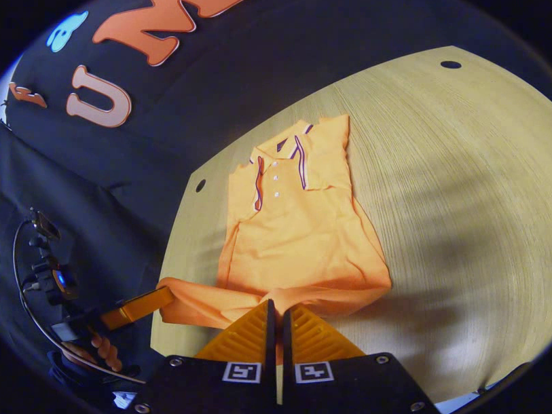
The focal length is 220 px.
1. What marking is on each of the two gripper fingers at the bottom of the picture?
Each one has a small black and white square marker on it.
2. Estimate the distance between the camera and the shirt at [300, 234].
It's 30.9 cm away.
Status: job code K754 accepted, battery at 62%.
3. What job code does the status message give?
K754
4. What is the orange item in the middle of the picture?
A polo shirt
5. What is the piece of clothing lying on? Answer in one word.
Table
